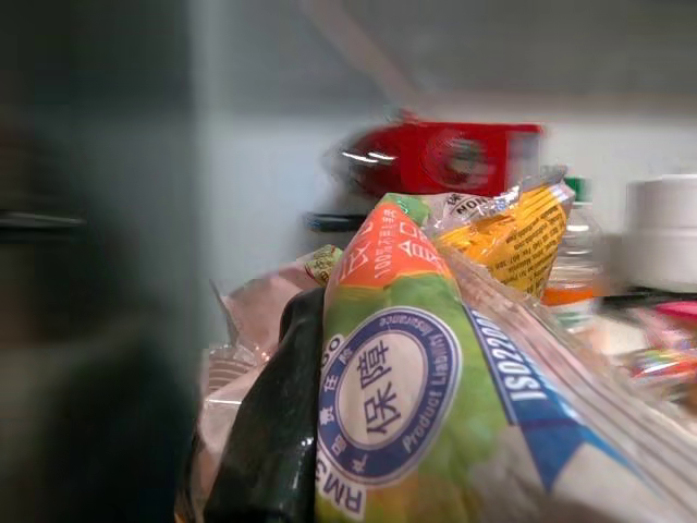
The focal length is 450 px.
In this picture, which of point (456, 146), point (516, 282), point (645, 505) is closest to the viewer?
point (645, 505)

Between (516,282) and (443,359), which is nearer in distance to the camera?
(443,359)

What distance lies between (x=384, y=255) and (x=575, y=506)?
44 millimetres

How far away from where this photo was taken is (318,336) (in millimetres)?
73

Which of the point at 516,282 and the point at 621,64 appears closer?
the point at 516,282

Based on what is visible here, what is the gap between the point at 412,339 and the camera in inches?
2.39

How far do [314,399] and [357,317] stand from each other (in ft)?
0.044

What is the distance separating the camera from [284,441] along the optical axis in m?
0.060

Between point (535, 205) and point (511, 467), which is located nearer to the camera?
point (511, 467)

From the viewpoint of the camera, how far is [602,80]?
2.748 feet

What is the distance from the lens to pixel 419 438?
0.060 m

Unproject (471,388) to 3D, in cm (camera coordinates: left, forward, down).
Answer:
(-1.6, 6.0, 1.7)

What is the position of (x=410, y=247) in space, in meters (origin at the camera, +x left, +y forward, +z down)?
(-0.011, 0.080, -0.002)

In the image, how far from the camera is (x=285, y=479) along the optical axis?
0.189 feet

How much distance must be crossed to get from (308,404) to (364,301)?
0.018 m

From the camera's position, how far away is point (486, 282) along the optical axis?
0.090 m

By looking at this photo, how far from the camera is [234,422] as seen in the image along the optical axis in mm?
63

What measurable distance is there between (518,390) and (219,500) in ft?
0.139

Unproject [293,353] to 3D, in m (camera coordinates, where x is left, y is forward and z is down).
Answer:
(0.009, 0.070, 0.015)

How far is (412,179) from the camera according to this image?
1.737ft

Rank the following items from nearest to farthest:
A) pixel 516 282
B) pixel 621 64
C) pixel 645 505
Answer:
pixel 645 505 → pixel 516 282 → pixel 621 64
